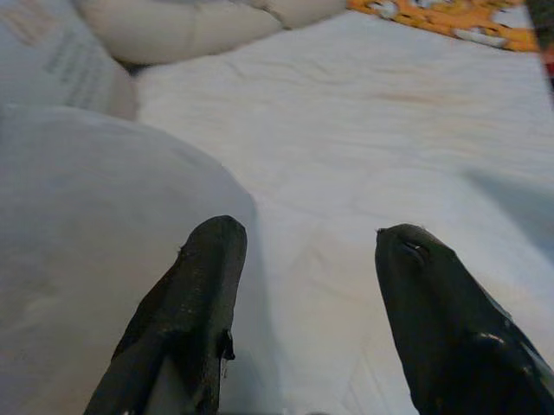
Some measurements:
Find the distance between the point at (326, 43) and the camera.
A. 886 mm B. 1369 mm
A
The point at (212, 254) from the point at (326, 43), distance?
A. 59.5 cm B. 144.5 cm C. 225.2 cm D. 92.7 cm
D
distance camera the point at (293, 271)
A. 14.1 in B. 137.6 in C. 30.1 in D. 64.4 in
A
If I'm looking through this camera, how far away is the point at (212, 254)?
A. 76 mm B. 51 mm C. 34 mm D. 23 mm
A
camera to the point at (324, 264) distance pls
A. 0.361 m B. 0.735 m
A
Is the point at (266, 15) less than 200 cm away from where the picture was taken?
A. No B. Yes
B
